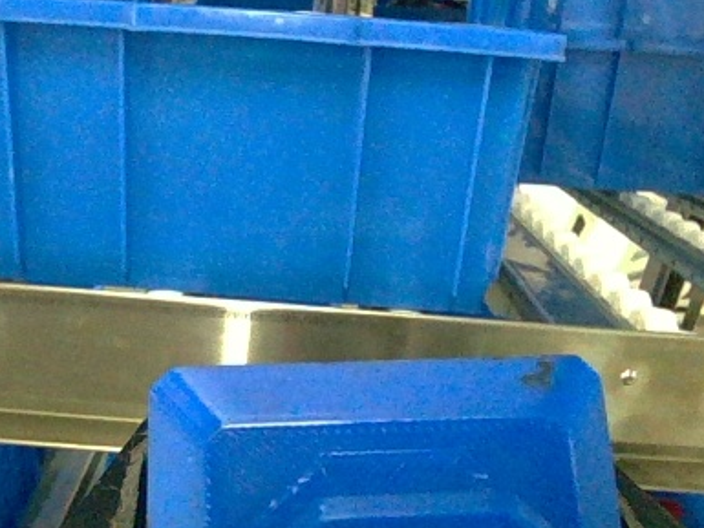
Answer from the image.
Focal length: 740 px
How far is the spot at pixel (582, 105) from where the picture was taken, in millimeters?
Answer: Roughly 858 mm
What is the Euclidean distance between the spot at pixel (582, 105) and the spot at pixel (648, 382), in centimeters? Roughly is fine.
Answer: Roughly 50 cm
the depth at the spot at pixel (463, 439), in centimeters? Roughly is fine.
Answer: Roughly 7 cm
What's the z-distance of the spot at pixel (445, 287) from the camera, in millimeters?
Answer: Roughly 460 mm
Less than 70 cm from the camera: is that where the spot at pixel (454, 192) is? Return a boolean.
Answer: True
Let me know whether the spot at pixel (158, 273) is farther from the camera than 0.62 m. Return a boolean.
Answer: False
